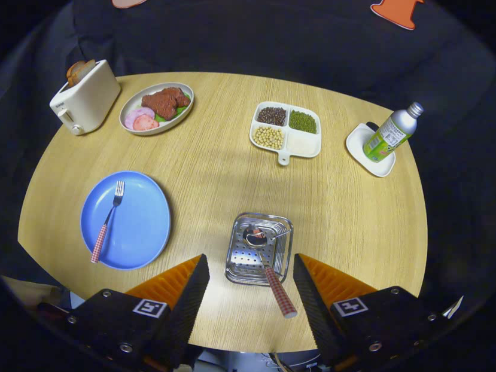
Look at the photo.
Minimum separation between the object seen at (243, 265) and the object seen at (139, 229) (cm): 10.4
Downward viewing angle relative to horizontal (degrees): 67
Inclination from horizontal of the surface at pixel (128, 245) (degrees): 2
